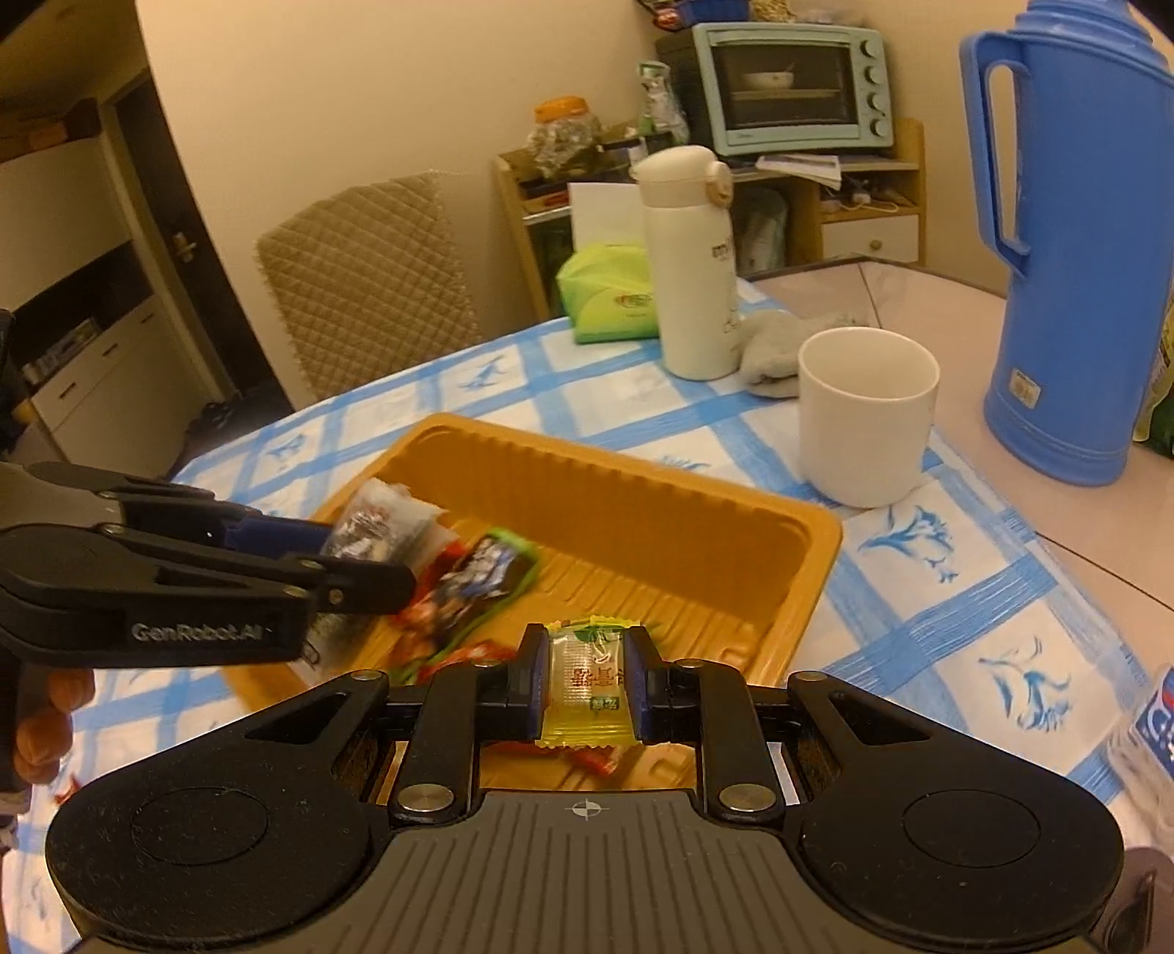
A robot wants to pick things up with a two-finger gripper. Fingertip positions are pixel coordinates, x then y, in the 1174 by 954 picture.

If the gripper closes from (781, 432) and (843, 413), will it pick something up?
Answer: Yes

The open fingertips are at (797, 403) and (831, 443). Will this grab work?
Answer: No

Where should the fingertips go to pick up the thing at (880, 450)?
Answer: [[787, 409], [936, 442]]

